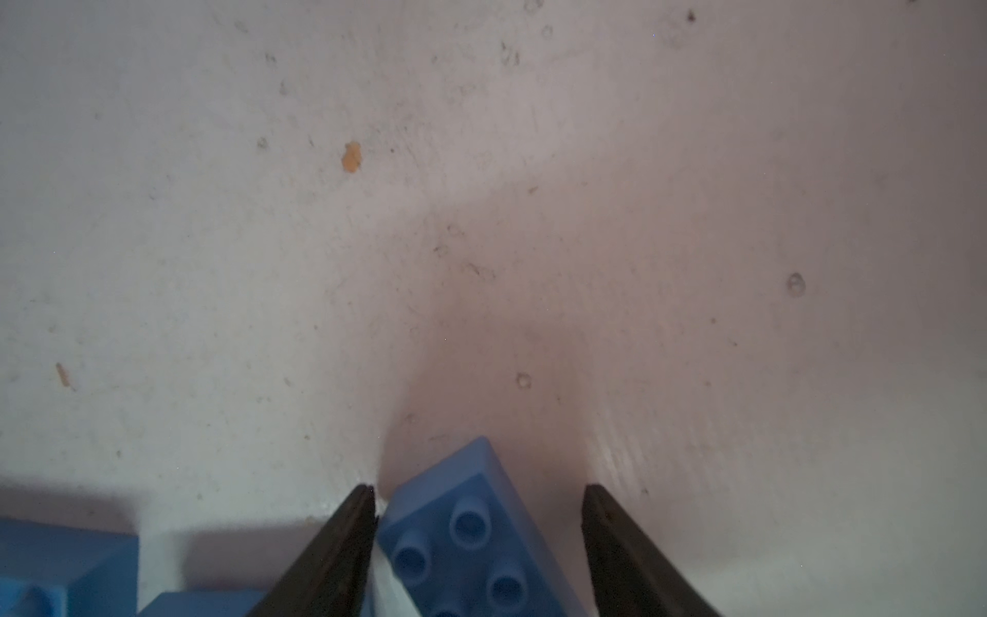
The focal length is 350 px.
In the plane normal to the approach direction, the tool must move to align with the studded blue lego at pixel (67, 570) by 11.1 centimeters to the left and 1.6 centimeters down.
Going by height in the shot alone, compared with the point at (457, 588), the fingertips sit higher.
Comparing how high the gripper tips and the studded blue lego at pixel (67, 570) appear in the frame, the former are higher.
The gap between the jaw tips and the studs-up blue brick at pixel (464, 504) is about 1.8 centimeters.
